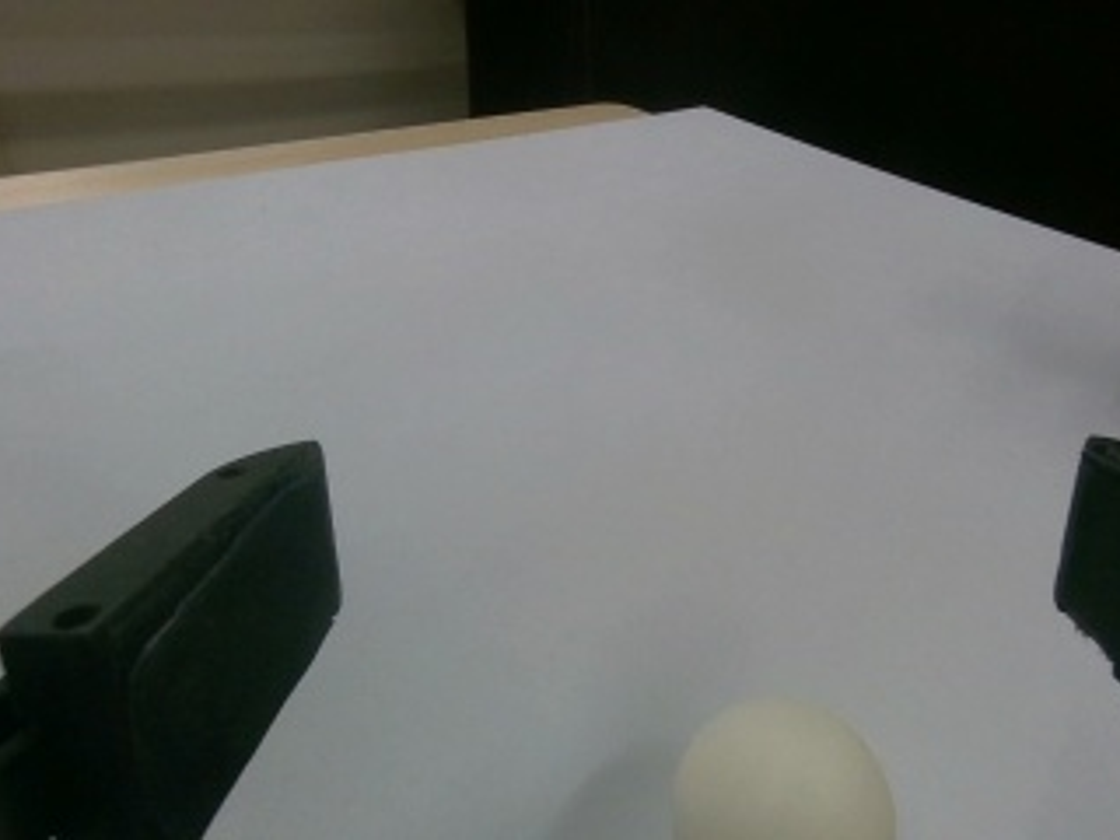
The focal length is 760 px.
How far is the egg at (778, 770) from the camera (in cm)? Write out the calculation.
Actual size ≈ 3.7 cm
Edge pixels: (677, 770), (883, 770)
Apparent size = 883 - 677 = 206 px
Depth = focal length · actual size / apparent size = 760 · 3.7 / 206 = 13.7 cm
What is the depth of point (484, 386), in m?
0.276
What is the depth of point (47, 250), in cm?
30.9
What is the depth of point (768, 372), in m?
0.312
